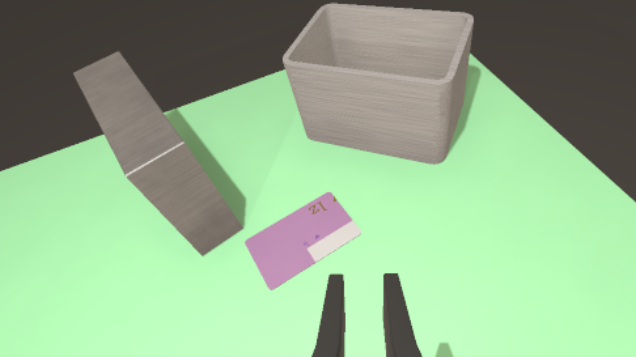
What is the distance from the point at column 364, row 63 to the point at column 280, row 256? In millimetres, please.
220 millimeters.
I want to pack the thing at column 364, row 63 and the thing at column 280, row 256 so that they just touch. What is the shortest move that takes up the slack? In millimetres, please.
55 millimeters.
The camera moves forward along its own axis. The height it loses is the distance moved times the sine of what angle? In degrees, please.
50 deg.
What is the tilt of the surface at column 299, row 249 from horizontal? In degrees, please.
0 deg.
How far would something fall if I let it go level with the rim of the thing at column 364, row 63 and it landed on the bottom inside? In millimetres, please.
85 millimeters.
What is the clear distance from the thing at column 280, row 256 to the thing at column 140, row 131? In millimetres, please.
12 millimeters.
